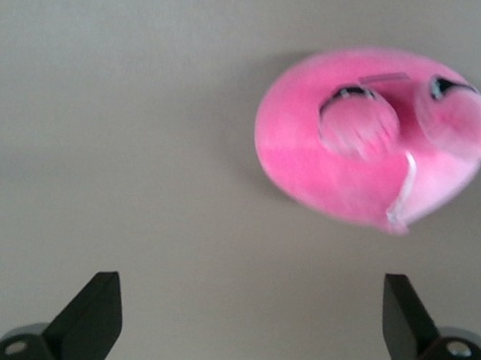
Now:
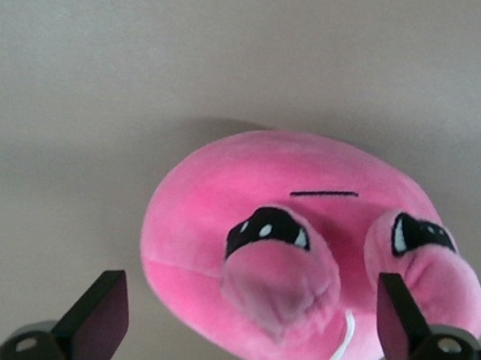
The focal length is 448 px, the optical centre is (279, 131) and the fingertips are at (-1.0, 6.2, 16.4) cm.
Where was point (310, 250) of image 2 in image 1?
[375, 99]
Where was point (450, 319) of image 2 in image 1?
[475, 136]
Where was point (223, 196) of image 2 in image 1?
[311, 89]
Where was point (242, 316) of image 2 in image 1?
[335, 160]
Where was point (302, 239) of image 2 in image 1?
[369, 95]
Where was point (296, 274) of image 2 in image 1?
[367, 110]
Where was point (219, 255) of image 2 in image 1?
[314, 128]
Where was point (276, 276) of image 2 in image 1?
[354, 111]
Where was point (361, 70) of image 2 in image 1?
out of view
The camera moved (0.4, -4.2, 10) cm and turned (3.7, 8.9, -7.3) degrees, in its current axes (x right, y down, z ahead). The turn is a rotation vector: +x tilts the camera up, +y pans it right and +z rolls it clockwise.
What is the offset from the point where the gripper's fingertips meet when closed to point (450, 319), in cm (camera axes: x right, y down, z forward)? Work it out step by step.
Match in image 1: (475, 136)
Lens distortion: small
Corrected for the turn = (475, 136) rotated by (-3.7, -8.9, 7.3) degrees = (394, 183)
Parallax in y = 183 − 319 = -136 px
Pixels from centre = 183 − 131 = 52 px
Depth = (focal length × move down − pixels from centre × move ahead) ÷ parallax = (448 × (-4.2) − 52 × 10) ÷ (-136) = (-1881.6 − 520) ÷ (-136) = -2401.6 ÷ (-136) = 17.7 cm
Right of the camera = (x − centre x) × depth ÷ focal length = (450 − 279) × 17.7 ÷ 448 = 6.8 cm
Down from the camera = (y − centre y) × depth ÷ focal length = (319 − 131) × 17.7 ÷ 448 = 7.4 cm
Offset = (right, down, depth) − fingertips = (6.8, 7.4, 17.7) − (-1.0, 6.2, 16.4) = (7.8, 1.2, 1.3) cm
If I closed now, would that point be between the fingertips? no
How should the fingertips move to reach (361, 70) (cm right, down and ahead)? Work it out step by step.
Match in image 1: out of view, so can't triangulate
Depth ≈ 34.9 cm
Right of the camera = (x − centre x) × depth ÷ focal length = (361 − 279) × 34.9 ÷ 448 = 6.4 cm
Down from the camera = (y − centre y) × depth ÷ focal length = (70 − 131) × 34.9 ÷ 448 = -4.8 cm
Offset = (right, down, depth) − fingertips = (6.4, -4.8, 34.9) − (-1.0, 6.2, 16.4) = (7.4, -11.0, 18.5) cm
If I closed now, would that point be between the fingertips? no
